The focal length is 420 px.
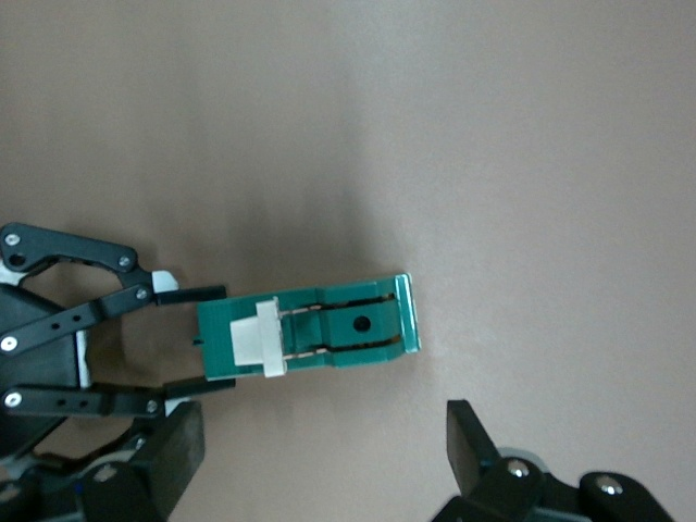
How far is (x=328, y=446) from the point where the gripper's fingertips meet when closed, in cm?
10.8

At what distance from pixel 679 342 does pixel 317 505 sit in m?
0.24

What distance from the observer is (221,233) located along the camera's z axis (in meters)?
0.26

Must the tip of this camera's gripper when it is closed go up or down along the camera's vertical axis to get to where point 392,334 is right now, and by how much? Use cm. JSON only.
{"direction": "up", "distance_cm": 2.3}

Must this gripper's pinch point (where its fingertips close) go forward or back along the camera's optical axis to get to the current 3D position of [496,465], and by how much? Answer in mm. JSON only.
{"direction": "back", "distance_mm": 56}

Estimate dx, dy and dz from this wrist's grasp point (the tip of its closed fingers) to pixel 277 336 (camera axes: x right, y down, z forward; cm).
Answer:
(-2.6, -2.2, 5.0)

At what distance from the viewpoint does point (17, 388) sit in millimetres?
190

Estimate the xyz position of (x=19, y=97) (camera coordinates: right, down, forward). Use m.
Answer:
(-0.215, -0.107, 0.270)

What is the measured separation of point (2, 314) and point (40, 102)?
0.505 ft

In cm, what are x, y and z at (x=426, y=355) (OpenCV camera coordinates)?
(4.6, 5.6, 25.6)

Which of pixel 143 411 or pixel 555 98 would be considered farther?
pixel 555 98

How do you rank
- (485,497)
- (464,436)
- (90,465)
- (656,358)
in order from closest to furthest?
(485,497) < (464,436) < (90,465) < (656,358)

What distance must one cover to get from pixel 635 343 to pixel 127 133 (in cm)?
34.0

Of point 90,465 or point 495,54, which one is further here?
point 495,54

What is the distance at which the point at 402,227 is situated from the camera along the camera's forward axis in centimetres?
25.8

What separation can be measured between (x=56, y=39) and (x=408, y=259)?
0.876 ft

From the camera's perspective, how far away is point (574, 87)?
25.6 centimetres

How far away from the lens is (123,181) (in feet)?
0.87

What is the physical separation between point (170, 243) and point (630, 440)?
0.31 meters

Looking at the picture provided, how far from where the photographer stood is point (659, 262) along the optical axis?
0.25 meters

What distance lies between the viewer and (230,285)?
26.1cm

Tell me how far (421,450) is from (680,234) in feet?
0.67

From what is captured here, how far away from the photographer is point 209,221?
0.861 feet

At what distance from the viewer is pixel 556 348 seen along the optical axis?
0.25 metres

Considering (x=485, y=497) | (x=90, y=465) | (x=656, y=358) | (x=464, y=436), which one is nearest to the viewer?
(x=485, y=497)

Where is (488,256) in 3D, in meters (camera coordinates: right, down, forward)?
(0.084, -0.004, 0.256)

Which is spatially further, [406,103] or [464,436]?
[406,103]
